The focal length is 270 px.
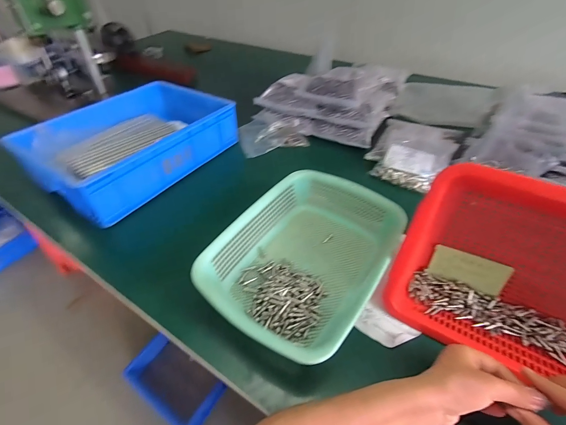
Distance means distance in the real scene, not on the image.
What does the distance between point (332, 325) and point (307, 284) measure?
0.234 ft

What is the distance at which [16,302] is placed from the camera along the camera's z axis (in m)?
1.380

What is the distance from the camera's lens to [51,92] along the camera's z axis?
0.910m

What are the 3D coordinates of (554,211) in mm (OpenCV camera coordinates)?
(331, -1, 335)

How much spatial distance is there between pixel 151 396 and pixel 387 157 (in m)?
1.027

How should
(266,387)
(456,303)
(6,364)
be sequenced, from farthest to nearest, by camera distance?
(6,364)
(456,303)
(266,387)

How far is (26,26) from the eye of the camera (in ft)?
2.295

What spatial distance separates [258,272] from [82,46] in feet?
2.973

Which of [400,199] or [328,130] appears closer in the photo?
[400,199]

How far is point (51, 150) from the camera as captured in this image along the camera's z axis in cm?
58.1

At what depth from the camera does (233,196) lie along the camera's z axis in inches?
31.05

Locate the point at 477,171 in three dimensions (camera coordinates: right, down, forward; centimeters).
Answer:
(20.6, -4.3, 29.2)

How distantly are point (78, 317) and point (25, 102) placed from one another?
810mm

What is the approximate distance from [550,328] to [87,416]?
120.8 centimetres

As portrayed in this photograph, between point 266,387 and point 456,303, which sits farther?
point 456,303

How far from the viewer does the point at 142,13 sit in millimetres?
2053

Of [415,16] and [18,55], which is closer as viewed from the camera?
[415,16]

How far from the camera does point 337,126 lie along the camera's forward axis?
28.60 inches

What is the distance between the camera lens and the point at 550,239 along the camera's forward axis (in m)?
0.356

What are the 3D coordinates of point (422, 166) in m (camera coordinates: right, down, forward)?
(0.303, -0.099, 0.597)

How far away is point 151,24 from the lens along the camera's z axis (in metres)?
2.096

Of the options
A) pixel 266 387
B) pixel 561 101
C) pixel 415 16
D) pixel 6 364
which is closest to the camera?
pixel 266 387

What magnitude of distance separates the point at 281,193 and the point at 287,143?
27.3cm
